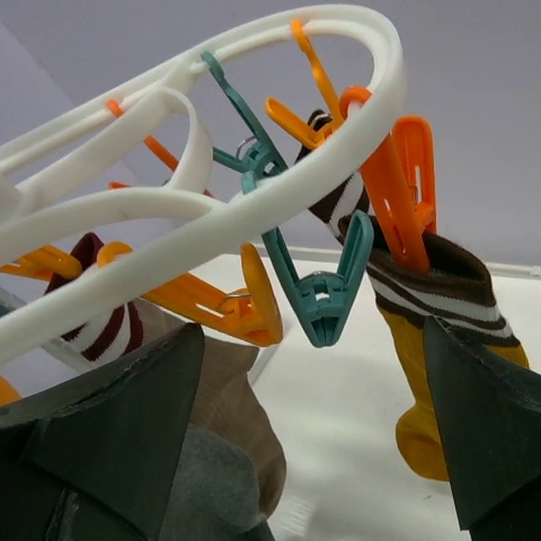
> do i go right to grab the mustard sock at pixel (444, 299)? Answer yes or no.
yes
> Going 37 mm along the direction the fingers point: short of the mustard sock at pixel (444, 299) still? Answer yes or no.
no
